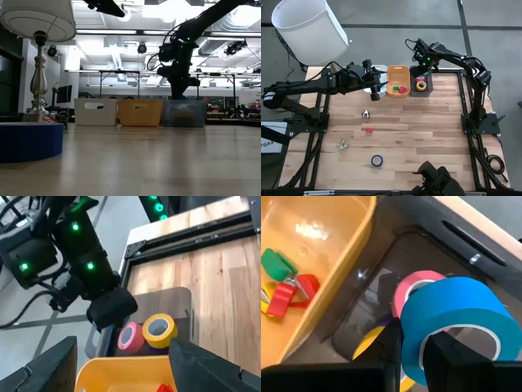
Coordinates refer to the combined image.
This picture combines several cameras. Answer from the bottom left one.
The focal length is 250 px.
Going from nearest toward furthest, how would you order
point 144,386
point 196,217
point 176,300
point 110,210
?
point 144,386, point 176,300, point 196,217, point 110,210

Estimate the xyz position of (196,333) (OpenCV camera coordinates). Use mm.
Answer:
(123, 75, 476)

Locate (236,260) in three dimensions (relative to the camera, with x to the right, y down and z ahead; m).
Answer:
(0.225, -0.072, 0.559)

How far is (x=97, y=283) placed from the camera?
36.4 cm

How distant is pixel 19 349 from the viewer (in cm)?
211.3

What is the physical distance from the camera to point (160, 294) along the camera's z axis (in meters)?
0.544

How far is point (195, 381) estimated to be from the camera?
0.272 ft

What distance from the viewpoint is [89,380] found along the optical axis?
43.5cm

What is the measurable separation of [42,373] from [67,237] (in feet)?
0.935

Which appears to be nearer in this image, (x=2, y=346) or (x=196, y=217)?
(x=196, y=217)

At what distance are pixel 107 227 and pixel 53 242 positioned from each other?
2.807 meters

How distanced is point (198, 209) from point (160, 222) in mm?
116

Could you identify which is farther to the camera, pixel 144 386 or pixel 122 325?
pixel 122 325

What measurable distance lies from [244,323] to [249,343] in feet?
0.136

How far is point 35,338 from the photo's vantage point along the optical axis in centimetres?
212.6

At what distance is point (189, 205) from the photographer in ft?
7.345

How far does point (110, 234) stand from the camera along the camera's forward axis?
112.76 inches
